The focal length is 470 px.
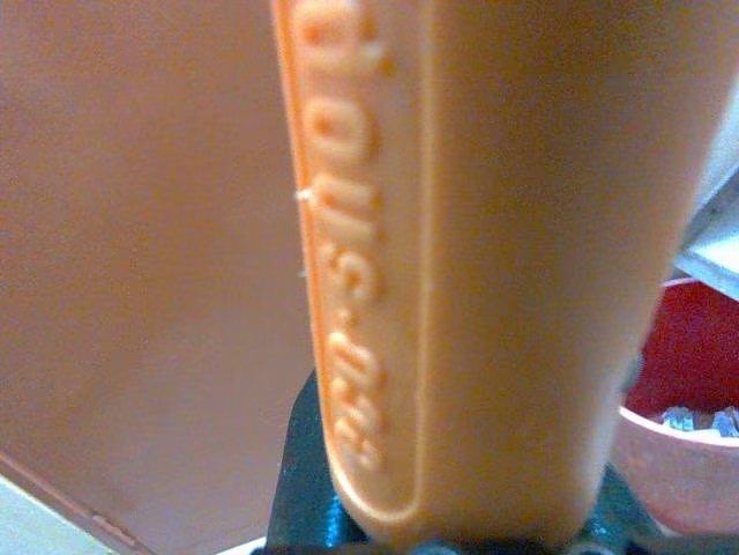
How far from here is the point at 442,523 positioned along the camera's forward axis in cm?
6.9

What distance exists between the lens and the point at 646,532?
0.066 meters

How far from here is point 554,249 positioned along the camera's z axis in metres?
0.055

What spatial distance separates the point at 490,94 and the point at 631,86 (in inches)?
0.58

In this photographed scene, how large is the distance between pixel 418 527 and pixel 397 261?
0.041 metres

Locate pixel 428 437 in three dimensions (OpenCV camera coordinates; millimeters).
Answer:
(8, 22, 65)

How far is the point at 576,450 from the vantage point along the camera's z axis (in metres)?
0.067

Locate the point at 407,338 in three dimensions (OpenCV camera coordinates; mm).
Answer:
(4, 8, 62)

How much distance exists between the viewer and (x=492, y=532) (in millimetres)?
69

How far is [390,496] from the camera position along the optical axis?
7.0cm

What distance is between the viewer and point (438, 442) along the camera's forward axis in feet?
0.213

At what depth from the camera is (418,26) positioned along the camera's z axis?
47 millimetres

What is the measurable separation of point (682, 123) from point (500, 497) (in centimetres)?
5.4

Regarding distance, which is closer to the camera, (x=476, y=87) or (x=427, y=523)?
(x=476, y=87)

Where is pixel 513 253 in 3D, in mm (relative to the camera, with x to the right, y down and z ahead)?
(16, -3, 54)

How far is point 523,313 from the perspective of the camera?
57 mm
